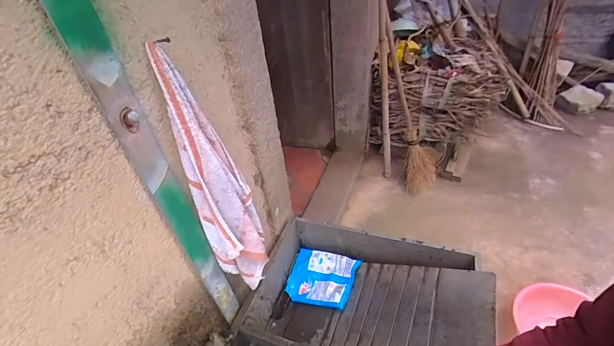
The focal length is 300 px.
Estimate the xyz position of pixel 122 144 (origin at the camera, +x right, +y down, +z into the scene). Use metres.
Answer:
(-0.247, -0.038, 0.406)

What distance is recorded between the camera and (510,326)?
1436mm

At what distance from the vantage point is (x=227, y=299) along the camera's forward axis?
72.4cm

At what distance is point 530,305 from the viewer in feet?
4.295

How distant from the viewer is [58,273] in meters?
0.362

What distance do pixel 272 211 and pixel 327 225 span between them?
0.183 meters

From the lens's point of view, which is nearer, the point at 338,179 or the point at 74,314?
the point at 74,314

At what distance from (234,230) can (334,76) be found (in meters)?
1.627

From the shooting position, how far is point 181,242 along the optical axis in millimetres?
551

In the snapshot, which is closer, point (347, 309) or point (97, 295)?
point (97, 295)

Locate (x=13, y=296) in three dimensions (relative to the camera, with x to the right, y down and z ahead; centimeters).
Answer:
(-31.2, 13.2, 32.4)

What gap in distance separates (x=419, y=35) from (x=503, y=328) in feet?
6.067

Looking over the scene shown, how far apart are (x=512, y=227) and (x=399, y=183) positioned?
28.21 inches

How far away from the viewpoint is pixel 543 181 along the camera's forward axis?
214.9 cm

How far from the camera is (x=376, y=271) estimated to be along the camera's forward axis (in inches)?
34.92

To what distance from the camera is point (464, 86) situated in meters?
1.898

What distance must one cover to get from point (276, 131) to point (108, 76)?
0.489 meters

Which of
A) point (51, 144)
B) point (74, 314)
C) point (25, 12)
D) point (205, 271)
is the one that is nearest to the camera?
point (25, 12)

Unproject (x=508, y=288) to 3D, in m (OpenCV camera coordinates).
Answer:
(1.019, 0.581, 1.535)

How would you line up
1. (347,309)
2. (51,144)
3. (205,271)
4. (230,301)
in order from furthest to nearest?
(347,309)
(230,301)
(205,271)
(51,144)

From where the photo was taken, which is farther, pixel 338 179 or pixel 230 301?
pixel 338 179

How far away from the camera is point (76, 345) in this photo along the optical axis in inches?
15.62

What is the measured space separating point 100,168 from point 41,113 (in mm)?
91
